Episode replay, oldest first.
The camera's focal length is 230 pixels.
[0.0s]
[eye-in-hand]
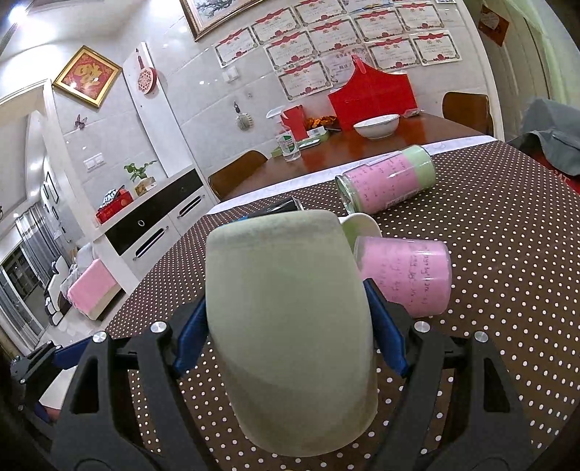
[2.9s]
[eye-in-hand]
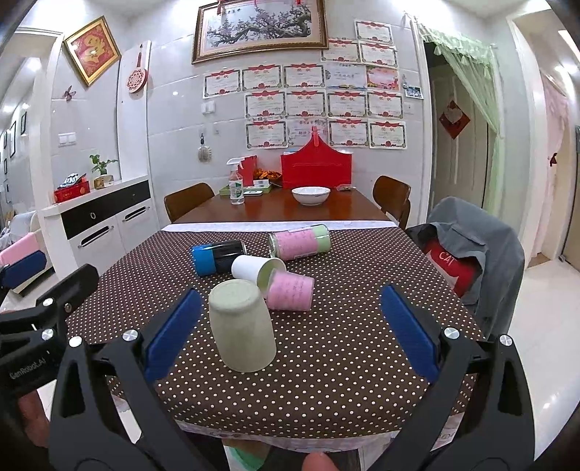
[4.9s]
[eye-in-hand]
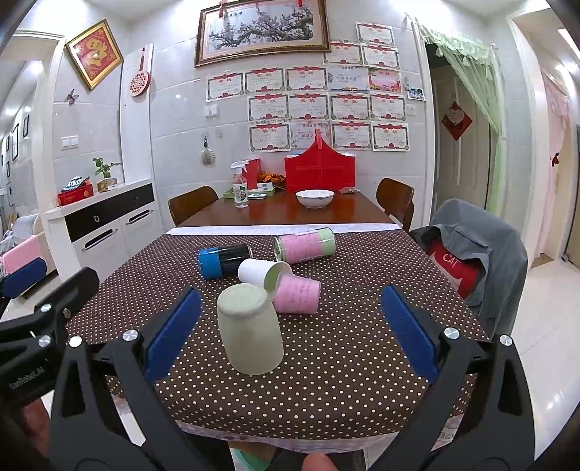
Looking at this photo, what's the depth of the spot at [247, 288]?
0.256 m

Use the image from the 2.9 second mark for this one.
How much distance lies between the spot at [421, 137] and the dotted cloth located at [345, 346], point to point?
1.573 m

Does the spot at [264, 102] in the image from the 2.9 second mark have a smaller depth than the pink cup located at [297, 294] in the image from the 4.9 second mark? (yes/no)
no

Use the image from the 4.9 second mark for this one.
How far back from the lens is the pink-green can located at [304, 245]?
0.491 m

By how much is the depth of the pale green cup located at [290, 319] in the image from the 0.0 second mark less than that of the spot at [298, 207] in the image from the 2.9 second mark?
0.862 m

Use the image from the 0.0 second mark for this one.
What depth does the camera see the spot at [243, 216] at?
0.508 m

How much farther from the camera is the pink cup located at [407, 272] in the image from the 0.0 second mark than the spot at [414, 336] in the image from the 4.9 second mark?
0.053 m

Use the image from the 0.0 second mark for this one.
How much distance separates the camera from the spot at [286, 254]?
0.072 m

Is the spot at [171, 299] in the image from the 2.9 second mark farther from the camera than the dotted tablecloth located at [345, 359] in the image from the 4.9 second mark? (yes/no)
yes

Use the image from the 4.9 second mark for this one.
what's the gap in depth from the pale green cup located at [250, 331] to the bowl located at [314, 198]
0.686 m

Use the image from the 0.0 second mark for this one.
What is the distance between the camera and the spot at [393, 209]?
0.285 m

